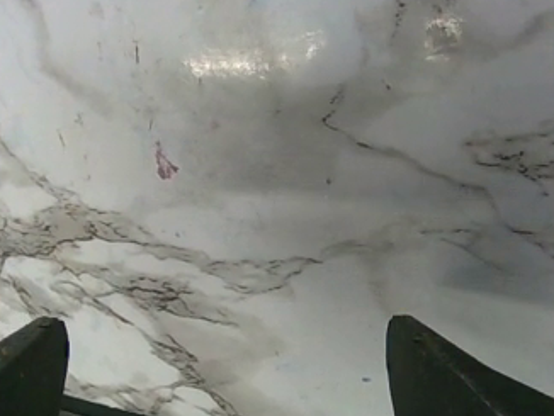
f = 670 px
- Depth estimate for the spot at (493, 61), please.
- 13.0 centimeters
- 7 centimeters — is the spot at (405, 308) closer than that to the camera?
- no
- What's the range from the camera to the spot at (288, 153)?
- 16.1 centimeters
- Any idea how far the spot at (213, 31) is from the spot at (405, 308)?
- 8.2 centimeters
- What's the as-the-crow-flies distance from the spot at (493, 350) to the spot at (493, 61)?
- 7.3 centimeters
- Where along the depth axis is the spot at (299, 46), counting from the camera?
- 14.6 centimeters
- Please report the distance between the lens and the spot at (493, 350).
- 16.5 centimeters
